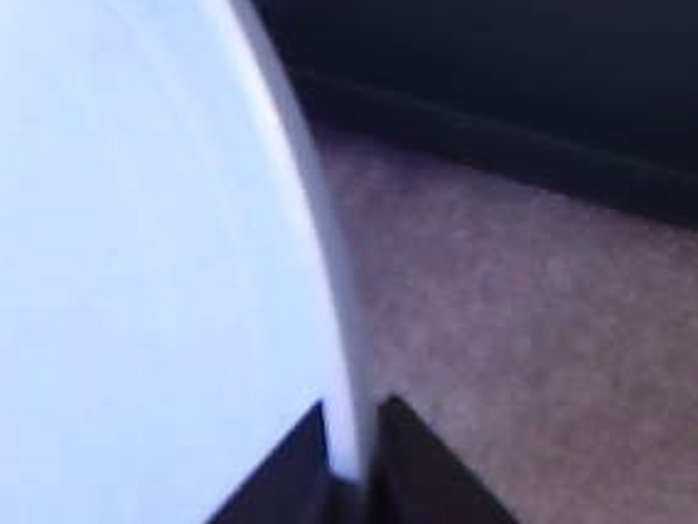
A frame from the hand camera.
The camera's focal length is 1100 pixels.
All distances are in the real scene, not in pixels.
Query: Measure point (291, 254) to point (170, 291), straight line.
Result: The distance is about 4.4 cm.
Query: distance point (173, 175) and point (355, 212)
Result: 17.8 cm
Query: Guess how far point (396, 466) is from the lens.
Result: Maybe 10.4 cm.
